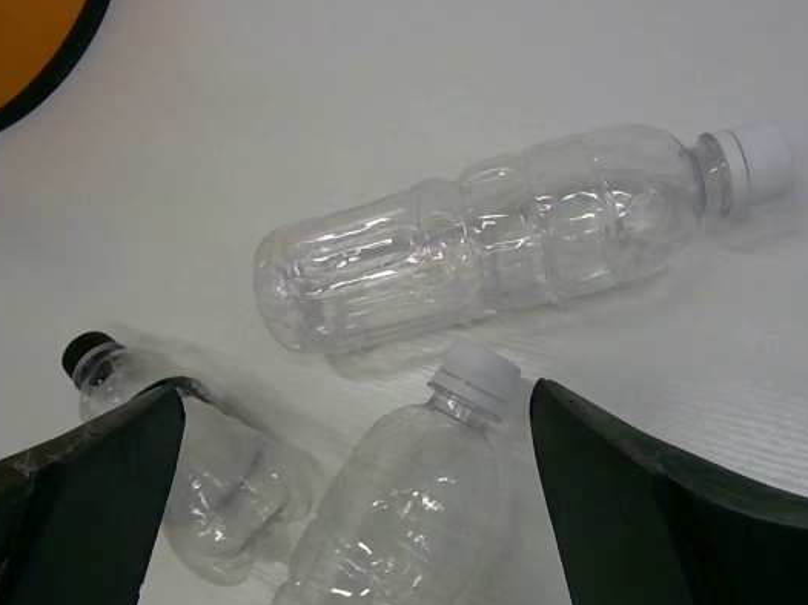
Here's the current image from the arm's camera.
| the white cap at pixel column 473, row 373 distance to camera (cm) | 23 |
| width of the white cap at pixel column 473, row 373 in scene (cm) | 2 |
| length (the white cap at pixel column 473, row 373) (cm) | 3 |
